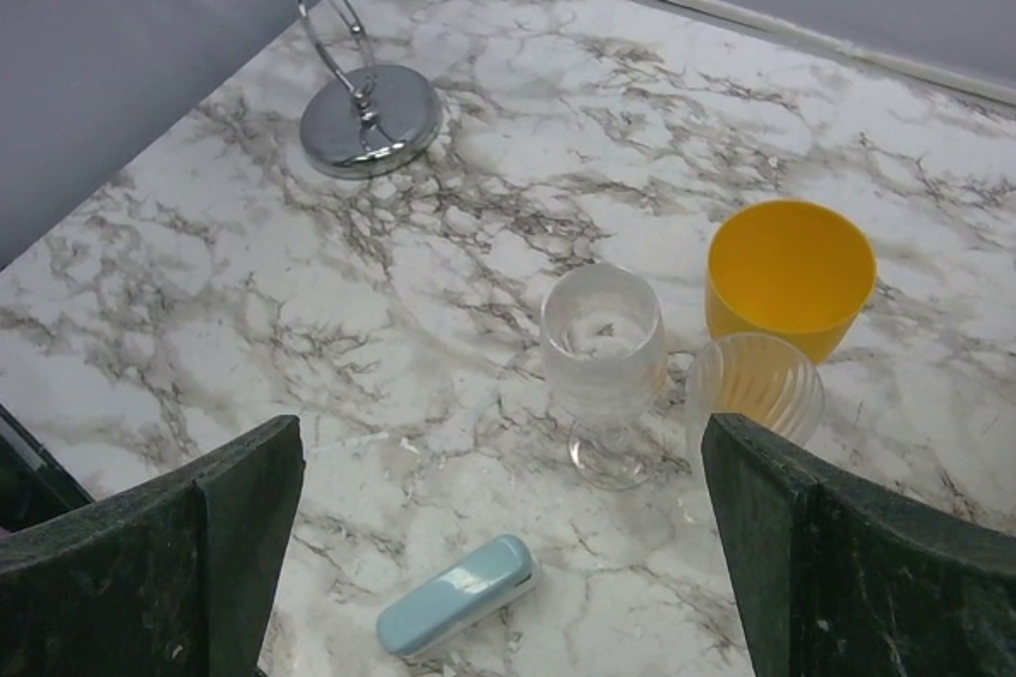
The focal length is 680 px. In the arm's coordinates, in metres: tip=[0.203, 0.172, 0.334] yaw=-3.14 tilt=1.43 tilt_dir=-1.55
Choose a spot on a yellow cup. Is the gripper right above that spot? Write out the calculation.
Yellow cup: pixel (792, 269)
Going straight down, the gripper lands at: (597, 637)
Offset right in the picture ≈ 0.129 m
Offset up in the picture ≈ 0.169 m
Picture right, in the arm's axes = (cos(yaw), sin(yaw)) = (cos(-3.14), sin(-3.14)) = (-1.000, -0.002)
Picture up, in the arm's axes = (-sin(yaw), cos(yaw)) = (0.002, -1.000)
Move = offset right * picture right + offset up * picture up = 0.129 * (-1.000, -0.002) + 0.169 * (0.002, -1.000) = (-0.129, -0.169) m
Goal = tip + move = (0.203, 0.172) + (-0.129, -0.169) = (0.074, 0.003) m
Length of the move = sqrt((-0.129)^2 + (-0.169)^2) = 0.213 m
Lined up (within 0.02 m)? 0.213 >= 0.02, so no
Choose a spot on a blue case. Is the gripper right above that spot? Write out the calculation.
Blue case: pixel (499, 571)
Going straight down, the gripper lands at: (597, 637)
Offset right in the picture ≈ -0.053 m
Offset up in the picture ≈ 0.032 m
Picture right, in the arm's axes = (cos(yaw), sin(yaw)) = (cos(-3.14), sin(-3.14)) = (-1.000, -0.002)
Picture up, in the arm's axes = (-sin(yaw), cos(yaw)) = (0.002, -1.000)
Move = offset right * picture right + offset up * picture up = -0.053 * (-1.000, -0.002) + 0.032 * (0.002, -1.000) = (0.053, -0.032) m
Goal = tip + move = (0.203, 0.172) + (0.053, -0.032) = (0.256, 0.140) m
Length of the move = sqrt(0.053^2 + (-0.032)^2) = 0.062 m
Lined up (within 0.02 m)? 0.062 >= 0.02, so no
